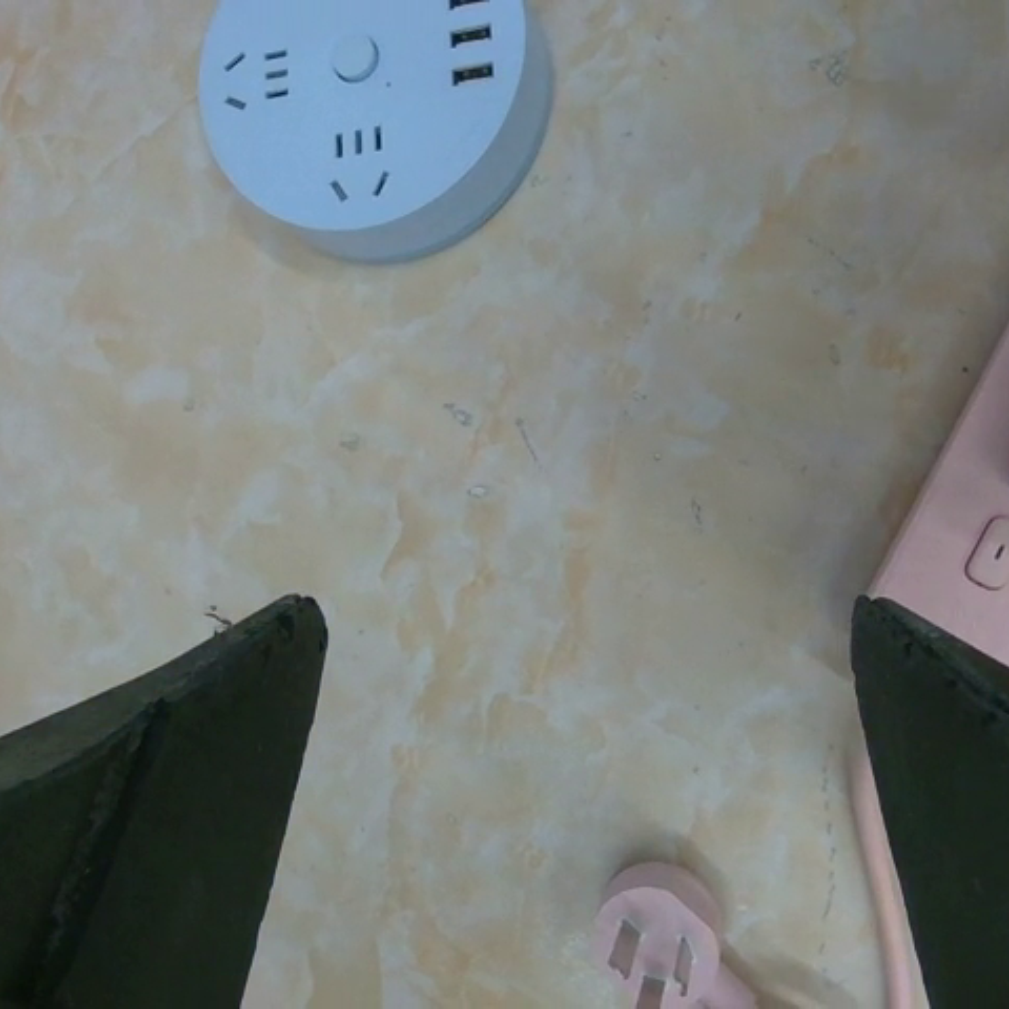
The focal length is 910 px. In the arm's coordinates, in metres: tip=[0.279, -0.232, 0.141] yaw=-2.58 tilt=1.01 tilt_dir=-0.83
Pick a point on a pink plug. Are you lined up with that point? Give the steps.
Pink plug: at (659, 923)
Going straight down, the gripper lands at: (697, 616)
Error right in the picture ≈ -0.009 m
Error up in the picture ≈ -0.084 m
Picture right, in the arm's axes = (cos(yaw), sin(yaw)) = (cos(-2.58), sin(-2.58)) = (-0.846, -0.533)
Picture up, in the arm's axes = (-sin(yaw), cos(yaw)) = (0.533, -0.846)
Move = error right × picture right + error up × picture up = -0.009 × (-0.846, -0.533) + (-0.084) × (0.533, -0.846) = (-0.037, 0.076) m
New position = tip + move = (0.279, -0.232) + (-0.037, 0.076) = (0.242, -0.156) m
Distance to move = √((-0.037)² + 0.076²) = 0.085 m
Lined up (within 0.02 m)? 0.085 ≥ 0.02, so no
